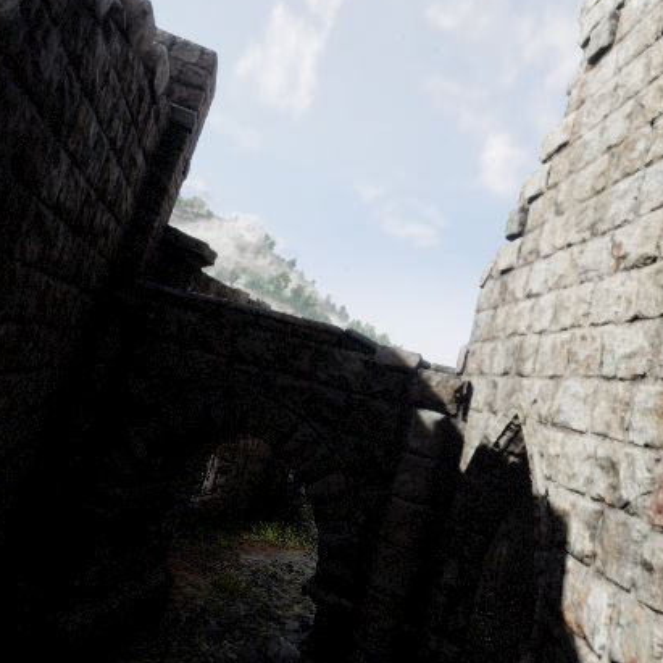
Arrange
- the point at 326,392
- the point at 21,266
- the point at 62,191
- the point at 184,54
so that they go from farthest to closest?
the point at 184,54 > the point at 326,392 > the point at 62,191 > the point at 21,266

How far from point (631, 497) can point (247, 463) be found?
15.0 meters

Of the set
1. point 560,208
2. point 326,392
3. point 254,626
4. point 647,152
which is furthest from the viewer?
point 254,626

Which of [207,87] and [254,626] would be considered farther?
[254,626]

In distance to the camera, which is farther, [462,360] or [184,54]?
[184,54]

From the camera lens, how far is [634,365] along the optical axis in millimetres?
3367

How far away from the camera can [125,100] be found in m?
5.21

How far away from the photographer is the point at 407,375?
6272mm

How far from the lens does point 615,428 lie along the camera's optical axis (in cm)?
340

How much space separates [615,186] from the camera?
164 inches

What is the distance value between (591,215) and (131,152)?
504 cm

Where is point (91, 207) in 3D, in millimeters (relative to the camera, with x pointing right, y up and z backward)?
(-2439, 1277, -5333)

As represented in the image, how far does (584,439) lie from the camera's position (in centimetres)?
371

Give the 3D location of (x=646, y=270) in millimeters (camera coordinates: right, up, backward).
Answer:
(2202, 433, -3501)

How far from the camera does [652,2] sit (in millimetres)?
4344

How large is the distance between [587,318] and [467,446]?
2.33 metres

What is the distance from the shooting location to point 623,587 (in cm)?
298

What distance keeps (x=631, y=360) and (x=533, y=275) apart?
6.76 feet

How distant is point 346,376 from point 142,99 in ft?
13.0

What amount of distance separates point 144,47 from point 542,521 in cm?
560

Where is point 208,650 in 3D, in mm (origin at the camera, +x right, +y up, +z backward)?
(-1838, -4820, -8080)

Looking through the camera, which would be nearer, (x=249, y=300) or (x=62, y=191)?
(x=62, y=191)

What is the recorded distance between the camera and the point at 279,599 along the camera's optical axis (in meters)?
11.0
